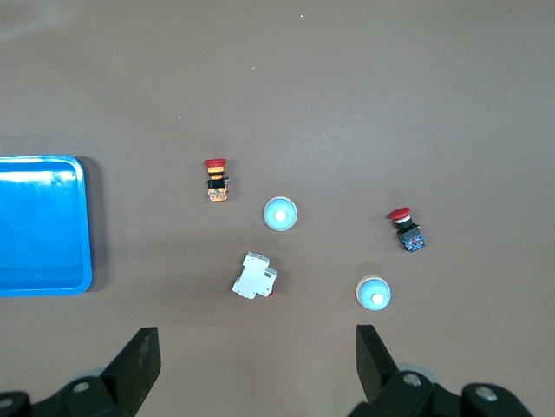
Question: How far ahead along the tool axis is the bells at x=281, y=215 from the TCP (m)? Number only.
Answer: 0.443

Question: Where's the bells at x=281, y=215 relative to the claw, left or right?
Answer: right

